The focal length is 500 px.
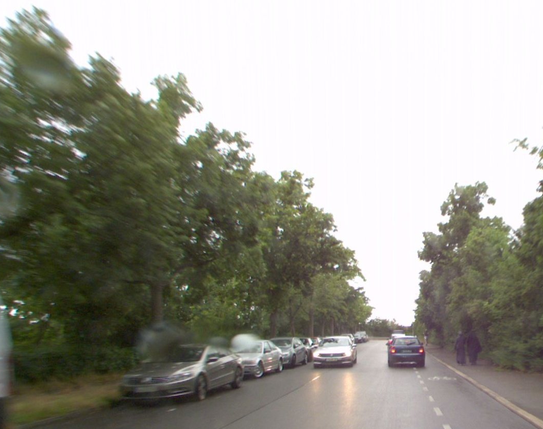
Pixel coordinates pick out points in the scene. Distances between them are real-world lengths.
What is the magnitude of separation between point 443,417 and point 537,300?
35.1 ft

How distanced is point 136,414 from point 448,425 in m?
7.32

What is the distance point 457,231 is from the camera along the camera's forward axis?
101 feet

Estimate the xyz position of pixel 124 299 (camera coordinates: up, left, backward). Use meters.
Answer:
(-3.53, 5.57, -22.68)

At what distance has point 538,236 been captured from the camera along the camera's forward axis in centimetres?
1496

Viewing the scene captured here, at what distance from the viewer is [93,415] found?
38.5 feet

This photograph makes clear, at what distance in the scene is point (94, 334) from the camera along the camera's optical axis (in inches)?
884

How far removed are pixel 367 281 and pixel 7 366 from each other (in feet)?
182

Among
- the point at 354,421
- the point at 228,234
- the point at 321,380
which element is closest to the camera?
the point at 354,421

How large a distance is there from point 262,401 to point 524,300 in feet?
43.6

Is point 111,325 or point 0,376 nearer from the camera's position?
point 0,376

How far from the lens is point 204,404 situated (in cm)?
1201

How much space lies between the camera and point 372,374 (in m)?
17.3

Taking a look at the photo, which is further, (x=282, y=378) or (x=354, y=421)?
(x=282, y=378)

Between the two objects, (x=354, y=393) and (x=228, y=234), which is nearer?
(x=354, y=393)

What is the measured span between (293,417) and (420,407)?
2.60m

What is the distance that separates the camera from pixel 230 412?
10.1 meters

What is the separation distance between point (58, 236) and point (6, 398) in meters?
9.43

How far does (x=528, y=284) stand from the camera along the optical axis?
18.0 meters

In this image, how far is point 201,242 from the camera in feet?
69.1

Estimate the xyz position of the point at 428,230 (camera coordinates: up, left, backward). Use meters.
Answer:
(-0.66, -9.68, -30.86)

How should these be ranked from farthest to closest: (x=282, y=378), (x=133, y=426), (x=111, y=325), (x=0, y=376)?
(x=111, y=325), (x=282, y=378), (x=133, y=426), (x=0, y=376)

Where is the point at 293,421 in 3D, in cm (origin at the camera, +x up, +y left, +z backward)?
(-351, -31, -860)
